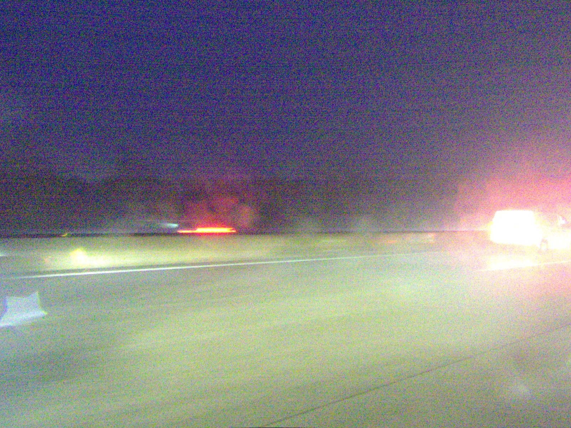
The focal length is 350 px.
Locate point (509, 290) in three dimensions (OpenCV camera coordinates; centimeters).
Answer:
(475, 155, 757)

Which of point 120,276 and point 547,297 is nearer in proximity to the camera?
point 547,297

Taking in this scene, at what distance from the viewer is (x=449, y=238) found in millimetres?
17881

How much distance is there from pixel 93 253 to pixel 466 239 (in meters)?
15.2

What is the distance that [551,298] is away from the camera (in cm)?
687

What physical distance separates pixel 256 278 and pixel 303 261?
10.6 feet

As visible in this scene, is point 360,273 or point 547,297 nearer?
point 547,297

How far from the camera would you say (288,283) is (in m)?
7.64

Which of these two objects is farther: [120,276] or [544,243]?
[544,243]

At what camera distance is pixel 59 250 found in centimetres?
884

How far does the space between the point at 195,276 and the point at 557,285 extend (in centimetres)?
845

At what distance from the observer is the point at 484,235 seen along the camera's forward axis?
15.8m

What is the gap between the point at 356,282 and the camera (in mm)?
7966

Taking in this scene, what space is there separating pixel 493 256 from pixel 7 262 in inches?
675

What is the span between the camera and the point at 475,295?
694 cm

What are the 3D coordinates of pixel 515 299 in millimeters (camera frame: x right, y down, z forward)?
(4326, 1554, 6727)

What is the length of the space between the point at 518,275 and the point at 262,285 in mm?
7051

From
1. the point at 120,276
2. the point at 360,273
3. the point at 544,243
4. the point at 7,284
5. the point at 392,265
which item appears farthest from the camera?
the point at 544,243

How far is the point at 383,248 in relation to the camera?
15141mm

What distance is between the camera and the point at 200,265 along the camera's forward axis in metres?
10.1

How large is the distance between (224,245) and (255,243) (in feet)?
3.70

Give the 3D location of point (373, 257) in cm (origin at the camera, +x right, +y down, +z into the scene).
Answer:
(303, 144, 1215)

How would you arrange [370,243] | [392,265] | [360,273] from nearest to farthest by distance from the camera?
[360,273], [392,265], [370,243]
